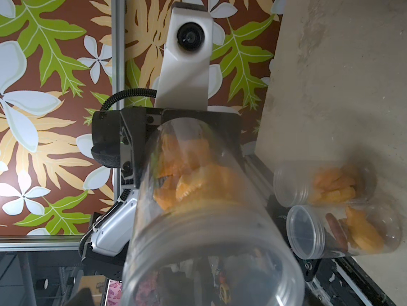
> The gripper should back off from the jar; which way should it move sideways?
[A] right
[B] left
[B]
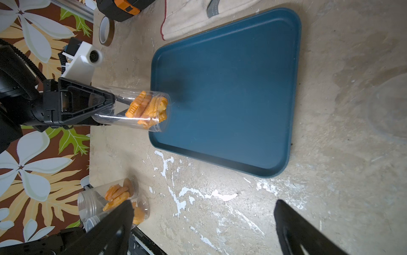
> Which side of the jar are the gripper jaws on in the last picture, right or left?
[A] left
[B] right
[B]
